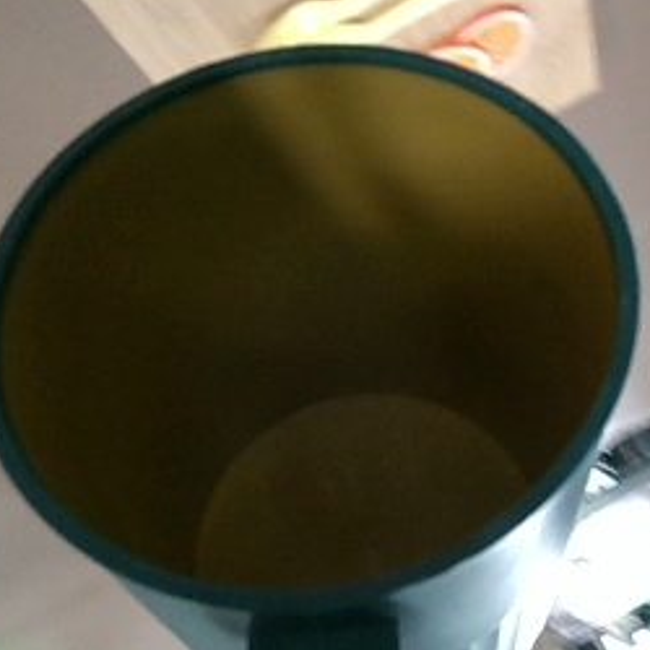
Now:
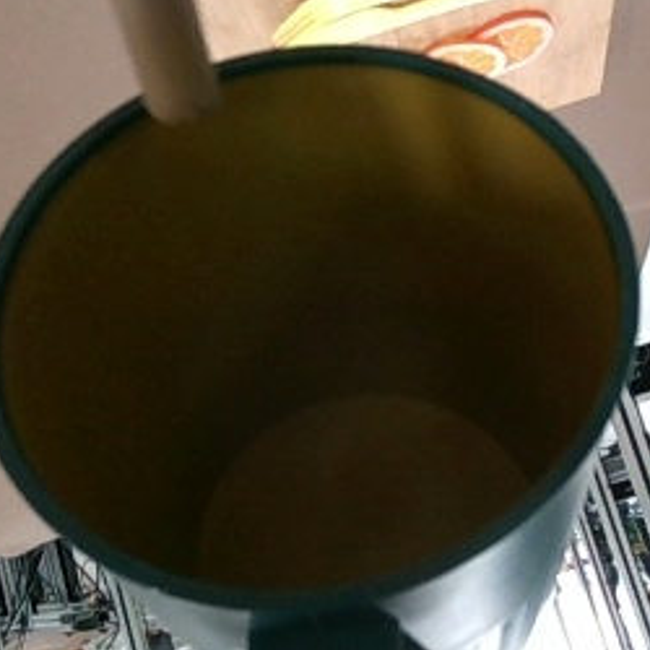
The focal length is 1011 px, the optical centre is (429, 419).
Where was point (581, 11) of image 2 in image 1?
out of view
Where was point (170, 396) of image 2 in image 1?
moved
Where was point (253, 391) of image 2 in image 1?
moved
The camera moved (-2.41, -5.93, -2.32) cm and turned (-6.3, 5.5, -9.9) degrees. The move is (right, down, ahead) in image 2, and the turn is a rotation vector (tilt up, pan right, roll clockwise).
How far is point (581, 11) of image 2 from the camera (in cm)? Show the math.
In image 1: out of view, so can't triangulate
Estimated depth ≈ 59.4 cm
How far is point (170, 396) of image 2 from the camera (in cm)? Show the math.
In image 1: it moved, so can't triangulate
Estimated depth ≈ 17.5 cm
